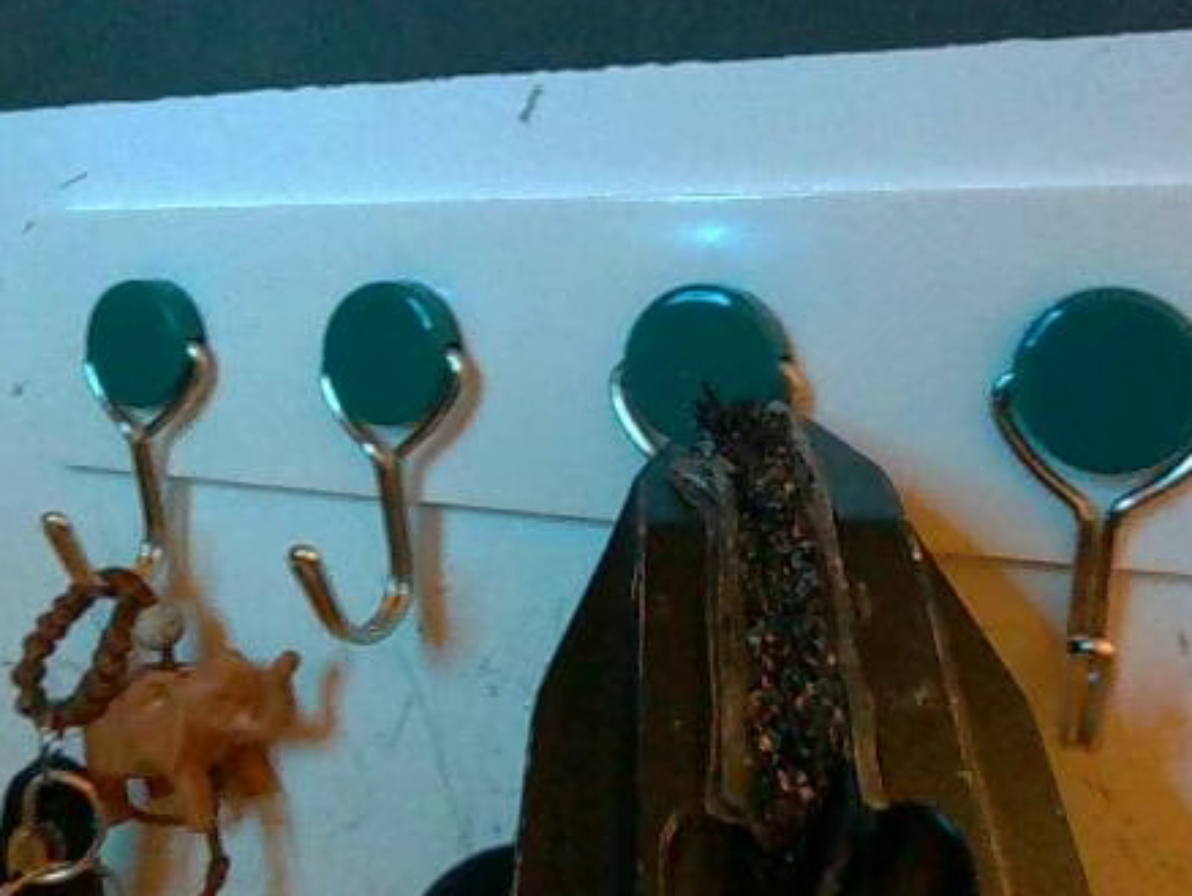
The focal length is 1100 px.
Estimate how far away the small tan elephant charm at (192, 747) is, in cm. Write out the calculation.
Physical size ≈ 2.3 cm
Endpoints: (118, 698), (265, 797)
Apparent size = √((265 − 118)² + (797 − 698)²) = 177 px
Distance from the camera = focal length × physical size / apparent size = 1100 × 2.3 / 177 = 14.3 cm
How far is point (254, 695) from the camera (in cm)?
14.2
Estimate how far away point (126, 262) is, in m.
0.158
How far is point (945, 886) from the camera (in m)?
0.064
